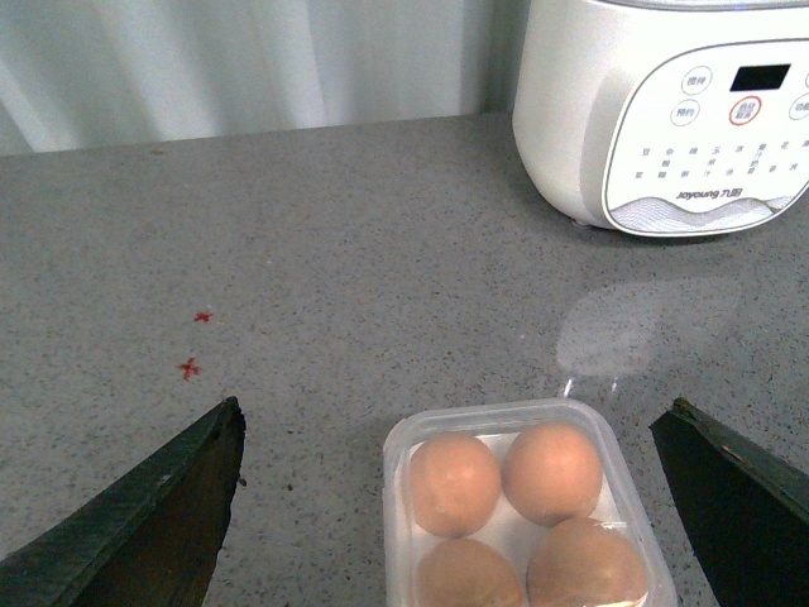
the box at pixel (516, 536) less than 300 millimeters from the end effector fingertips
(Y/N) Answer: Y
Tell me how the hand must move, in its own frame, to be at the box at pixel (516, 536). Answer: right by 38 millimeters; down by 117 millimeters; forward by 57 millimeters
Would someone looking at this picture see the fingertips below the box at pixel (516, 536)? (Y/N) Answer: N
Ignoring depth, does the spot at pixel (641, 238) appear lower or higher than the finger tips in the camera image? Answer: higher
